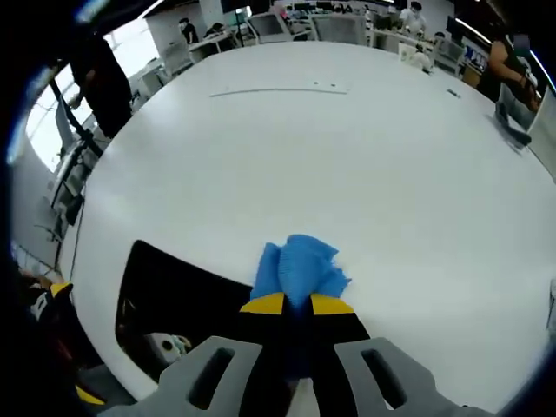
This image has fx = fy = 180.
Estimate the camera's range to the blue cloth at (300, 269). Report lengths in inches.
4.4 in.
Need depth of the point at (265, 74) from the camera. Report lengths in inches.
13.6 in.
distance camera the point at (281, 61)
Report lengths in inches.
15.5 in.
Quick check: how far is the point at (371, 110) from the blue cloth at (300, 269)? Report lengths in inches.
10.4 in.
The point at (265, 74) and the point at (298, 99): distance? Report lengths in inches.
7.1 in.
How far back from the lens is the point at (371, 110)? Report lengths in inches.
9.3 in.
